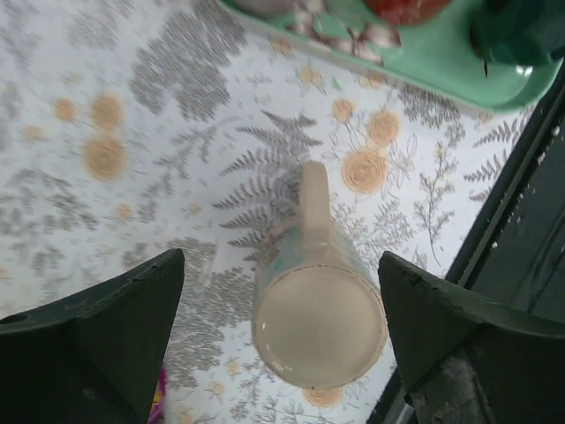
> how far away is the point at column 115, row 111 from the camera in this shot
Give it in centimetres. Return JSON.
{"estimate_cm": 30.9}
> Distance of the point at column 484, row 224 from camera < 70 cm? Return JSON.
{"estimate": true}
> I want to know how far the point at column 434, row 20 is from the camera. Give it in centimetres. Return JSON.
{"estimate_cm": 29.0}
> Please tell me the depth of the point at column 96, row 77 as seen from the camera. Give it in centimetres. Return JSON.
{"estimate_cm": 30.5}
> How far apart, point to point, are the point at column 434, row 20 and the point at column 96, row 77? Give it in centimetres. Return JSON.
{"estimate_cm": 30.0}
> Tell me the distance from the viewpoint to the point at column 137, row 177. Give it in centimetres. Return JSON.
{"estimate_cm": 31.5}
